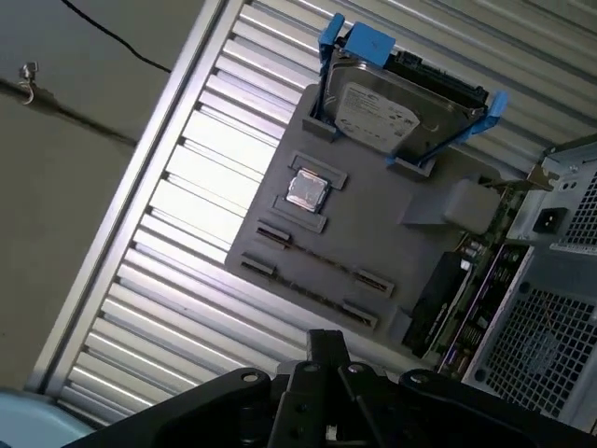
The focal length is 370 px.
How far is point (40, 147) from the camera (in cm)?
120.3
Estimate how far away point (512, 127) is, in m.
0.37
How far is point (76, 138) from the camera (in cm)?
119.9
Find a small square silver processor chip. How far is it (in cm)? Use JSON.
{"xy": [308, 190], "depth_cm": 35.7}
